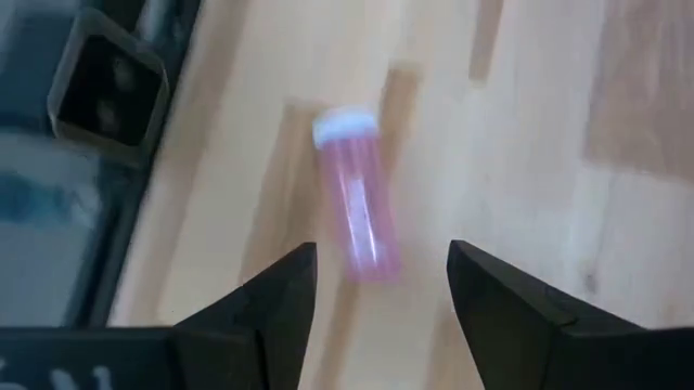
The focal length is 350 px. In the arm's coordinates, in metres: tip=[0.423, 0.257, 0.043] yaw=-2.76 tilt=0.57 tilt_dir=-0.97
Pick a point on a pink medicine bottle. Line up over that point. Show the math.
Pink medicine bottle: at (358, 206)
Going straight down, the gripper lands at: (390, 259)
Offset right in the picture ≈ -0.013 m
Offset up in the picture ≈ 0.021 m
Picture right, in the arm's axes = (cos(yaw), sin(yaw)) = (cos(-2.76), sin(-2.76)) = (-0.928, -0.372)
Picture up, in the arm's axes = (-sin(yaw), cos(yaw)) = (0.372, -0.928)
Move = offset right * picture right + offset up * picture up = -0.013 * (-0.928, -0.372) + 0.021 * (0.372, -0.928) = (0.020, -0.015) m
Goal = tip + move = (0.423, 0.257) + (0.020, -0.015) = (0.443, 0.242) m
Distance to move = sqrt(0.020^2 + (-0.015)^2) = 0.025 m
Lined up to begin with (within 0.02 m)? 0.025 >= 0.02, so no
